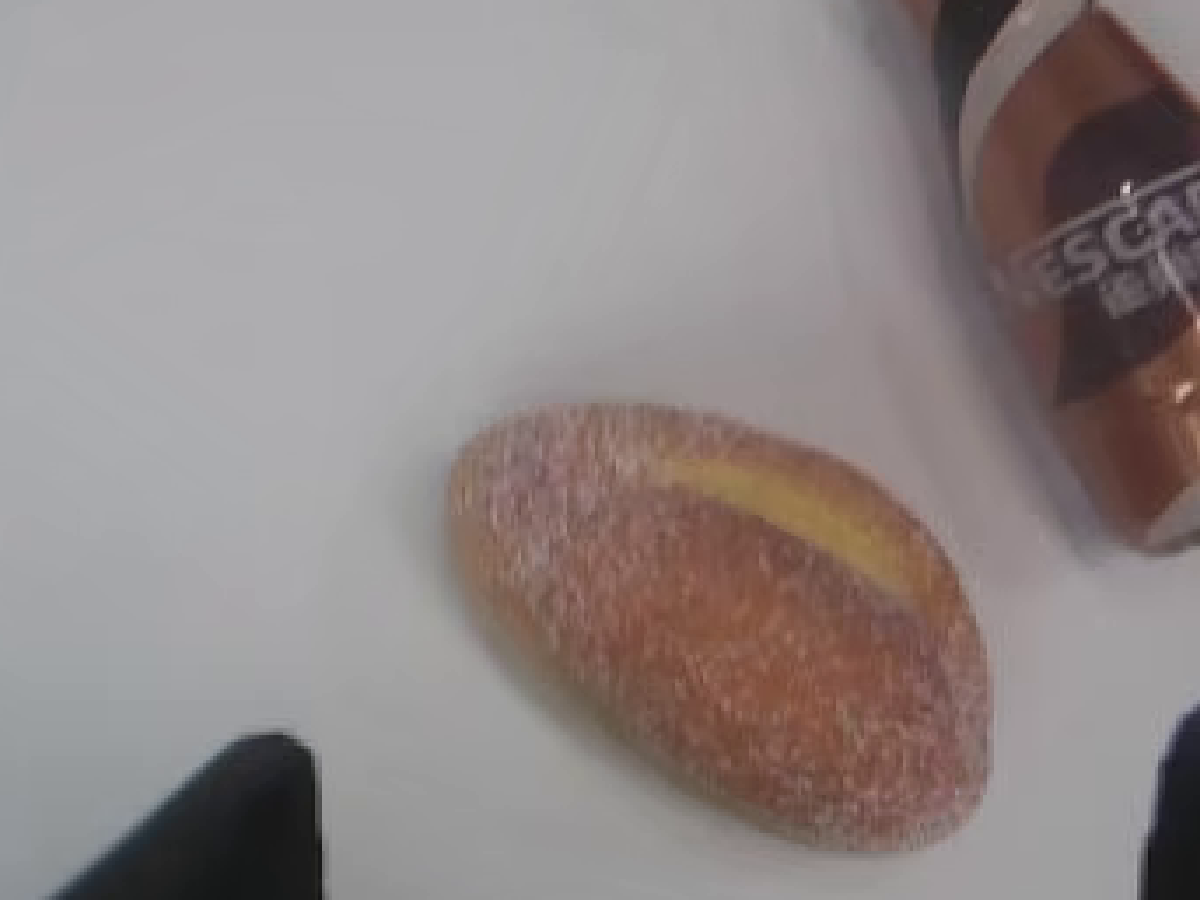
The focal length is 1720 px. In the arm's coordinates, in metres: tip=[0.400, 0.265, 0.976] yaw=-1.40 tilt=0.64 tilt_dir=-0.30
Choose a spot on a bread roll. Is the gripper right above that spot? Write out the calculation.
Bread roll: at (725, 618)
Going straight down, the gripper lands at: (351, 779)
Offset right in the image ≈ 0.052 m
Offset up in the image ≈ 0.027 m
Image right, in the arm's axes = (cos(yaw), sin(yaw)) = (cos(-1.40), sin(-1.40)) = (0.170, -0.985)
Image up, in the arm's axes = (-sin(yaw), cos(yaw)) = (0.985, 0.170)
Move = offset right · image right + offset up · image up = 0.052 · (0.170, -0.985) + 0.027 · (0.985, 0.170) = (0.035, -0.047) m
Target = tip + move = (0.400, 0.265) + (0.035, -0.047) = (0.435, 0.218) m
Length of the move = √(0.035² + (-0.047)²) = 0.059 m
Lined up (within 0.02 m)? 0.059 ≥ 0.02, so no
